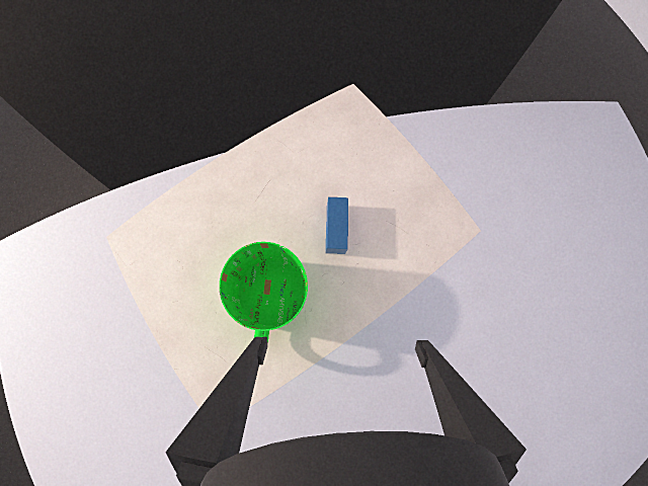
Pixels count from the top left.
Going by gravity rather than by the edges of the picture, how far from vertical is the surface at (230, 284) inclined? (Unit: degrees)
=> 3 degrees
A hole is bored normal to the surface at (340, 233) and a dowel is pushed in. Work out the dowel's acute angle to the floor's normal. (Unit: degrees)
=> 0 degrees
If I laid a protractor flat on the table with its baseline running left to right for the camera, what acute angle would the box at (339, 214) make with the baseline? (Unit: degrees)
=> 88 degrees
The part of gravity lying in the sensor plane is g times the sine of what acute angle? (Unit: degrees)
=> 15 degrees
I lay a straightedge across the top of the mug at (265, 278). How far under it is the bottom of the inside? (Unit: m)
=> 0.07 m
